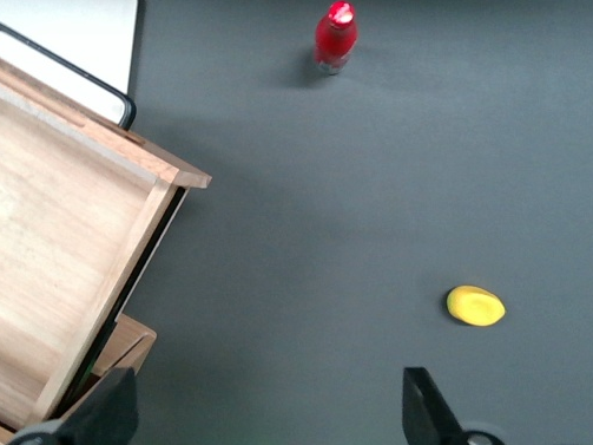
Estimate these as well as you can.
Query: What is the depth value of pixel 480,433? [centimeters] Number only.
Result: 10
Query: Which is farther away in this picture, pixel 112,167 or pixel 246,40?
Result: pixel 246,40
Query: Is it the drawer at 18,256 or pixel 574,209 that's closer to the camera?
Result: drawer at 18,256
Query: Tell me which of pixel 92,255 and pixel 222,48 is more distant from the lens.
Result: pixel 222,48
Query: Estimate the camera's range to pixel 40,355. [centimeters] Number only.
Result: 50
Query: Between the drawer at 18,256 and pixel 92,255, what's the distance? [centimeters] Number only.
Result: 8
